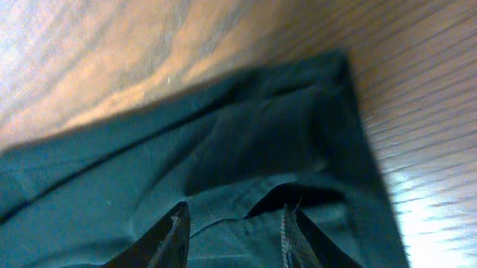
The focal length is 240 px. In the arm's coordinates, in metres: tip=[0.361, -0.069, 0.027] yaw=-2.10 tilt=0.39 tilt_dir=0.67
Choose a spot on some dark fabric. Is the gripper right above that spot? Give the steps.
Dark fabric: pixel (261, 133)
Going straight down, the gripper lands at: (259, 184)
Offset right in the image ≈ 0.000 m
Offset up in the image ≈ 0.026 m
Image right, in the arm's axes = (cos(yaw), sin(yaw)) = (cos(-2.10), sin(-2.10)) = (-0.505, -0.863)
Image up, in the arm's axes = (-sin(yaw), cos(yaw)) = (0.863, -0.505)
Move = offset right × image right + offset up × image up = 0.000 × (-0.505, -0.863) + 0.026 × (0.863, -0.505) = (0.022, -0.013) m
Goal = tip + move = (0.361, -0.069) + (0.022, -0.013) = (0.383, -0.082) m
Length of the move = √(0.022² + (-0.013)²) = 0.026 m
Lined up (within 0.02 m)? 0.026 ≥ 0.02, so no
